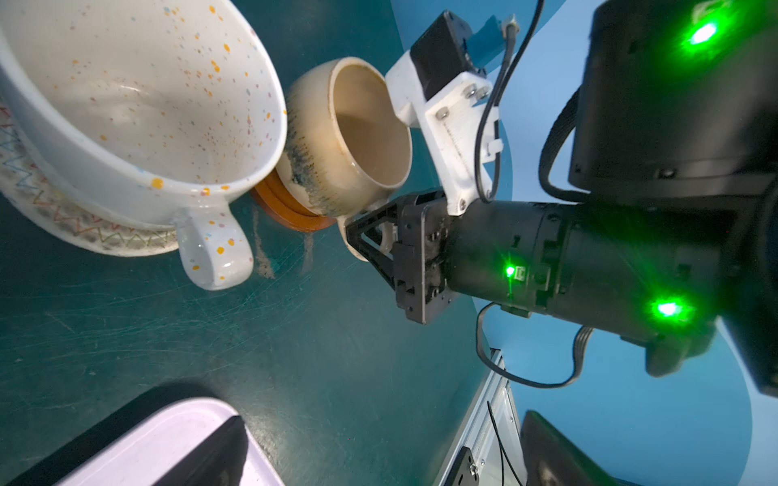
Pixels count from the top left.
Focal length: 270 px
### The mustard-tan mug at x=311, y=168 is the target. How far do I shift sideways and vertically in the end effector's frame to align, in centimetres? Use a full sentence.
To line the gripper up with the mustard-tan mug at x=311, y=168 in its own frame, it should move 4.6 cm left and 6.1 cm up.

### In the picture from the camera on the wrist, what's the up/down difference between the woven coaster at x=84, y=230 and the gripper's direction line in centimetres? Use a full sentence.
In gripper coordinates, the vertical delta from the gripper's pointing axis to the woven coaster at x=84, y=230 is 4.1 cm up.

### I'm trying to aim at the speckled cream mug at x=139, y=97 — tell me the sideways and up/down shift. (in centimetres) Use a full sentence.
The sideways and vertical offset from the gripper's axis to the speckled cream mug at x=139, y=97 is 14.5 cm left and 10.1 cm up.

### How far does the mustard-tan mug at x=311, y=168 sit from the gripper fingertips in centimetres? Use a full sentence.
The mustard-tan mug at x=311, y=168 is located 15.1 cm from the end effector's fingertips.

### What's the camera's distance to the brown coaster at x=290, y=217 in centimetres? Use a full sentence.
The z-distance from the camera to the brown coaster at x=290, y=217 is 23.0 cm.

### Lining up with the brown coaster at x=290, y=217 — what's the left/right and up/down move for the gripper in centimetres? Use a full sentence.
In the wrist camera view, aligning the jaws with the brown coaster at x=290, y=217 takes a move of 7.6 cm left and 2.0 cm up.

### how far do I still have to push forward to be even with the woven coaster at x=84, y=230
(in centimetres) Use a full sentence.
The gripper's remaining advance to be level with the woven coaster at x=84, y=230 is 7.8 cm.

